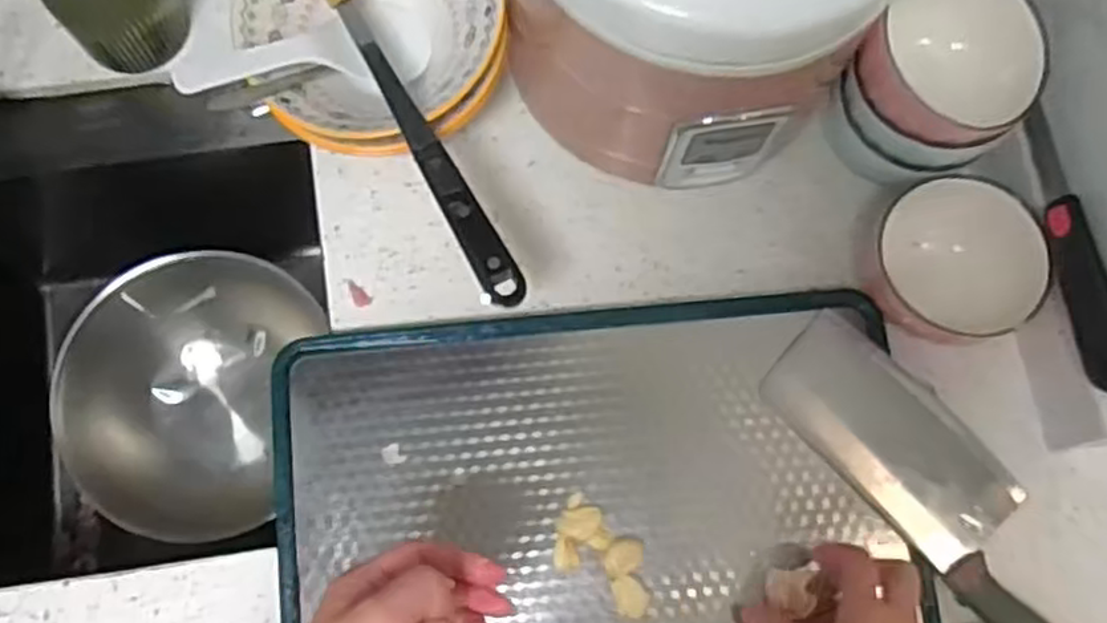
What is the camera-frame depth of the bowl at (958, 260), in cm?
59.5
